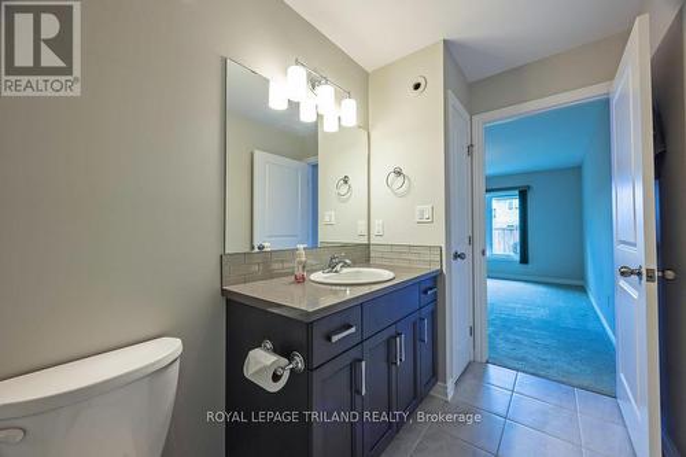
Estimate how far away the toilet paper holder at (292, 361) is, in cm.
92.0
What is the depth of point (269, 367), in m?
0.909
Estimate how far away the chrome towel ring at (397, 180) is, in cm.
198.9
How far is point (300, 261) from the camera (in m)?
1.398
